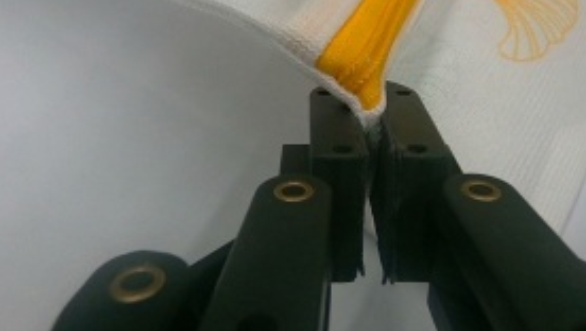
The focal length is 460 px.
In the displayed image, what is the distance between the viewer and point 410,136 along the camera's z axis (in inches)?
3.29

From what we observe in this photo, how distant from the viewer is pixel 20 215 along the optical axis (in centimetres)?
11.5

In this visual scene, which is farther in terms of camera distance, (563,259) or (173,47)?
(173,47)

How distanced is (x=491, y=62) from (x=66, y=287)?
5.13 inches

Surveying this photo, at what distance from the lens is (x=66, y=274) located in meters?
0.11

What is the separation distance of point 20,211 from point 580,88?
6.30 inches

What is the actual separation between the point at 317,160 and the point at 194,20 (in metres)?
0.07

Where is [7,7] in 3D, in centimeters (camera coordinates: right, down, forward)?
(-8.2, -4.6, 13.7)

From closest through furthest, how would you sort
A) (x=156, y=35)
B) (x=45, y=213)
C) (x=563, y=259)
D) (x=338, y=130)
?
(x=563, y=259)
(x=338, y=130)
(x=45, y=213)
(x=156, y=35)

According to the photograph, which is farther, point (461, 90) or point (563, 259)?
point (461, 90)

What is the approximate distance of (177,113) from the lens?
0.13 meters

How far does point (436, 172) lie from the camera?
78 millimetres

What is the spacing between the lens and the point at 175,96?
12.9cm

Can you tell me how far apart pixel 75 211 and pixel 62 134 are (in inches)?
0.84

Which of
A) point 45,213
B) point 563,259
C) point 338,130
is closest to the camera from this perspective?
point 563,259

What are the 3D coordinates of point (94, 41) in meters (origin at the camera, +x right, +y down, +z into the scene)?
(-0.056, -0.036, 0.134)

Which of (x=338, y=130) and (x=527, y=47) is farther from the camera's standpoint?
(x=527, y=47)

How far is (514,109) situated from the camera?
0.433 feet

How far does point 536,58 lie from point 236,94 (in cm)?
9.5

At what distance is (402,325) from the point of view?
109 mm

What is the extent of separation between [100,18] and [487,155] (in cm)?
11.9

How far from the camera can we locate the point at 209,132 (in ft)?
0.41

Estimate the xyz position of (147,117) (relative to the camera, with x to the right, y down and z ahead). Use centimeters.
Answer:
(-3.9, -1.3, 12.6)
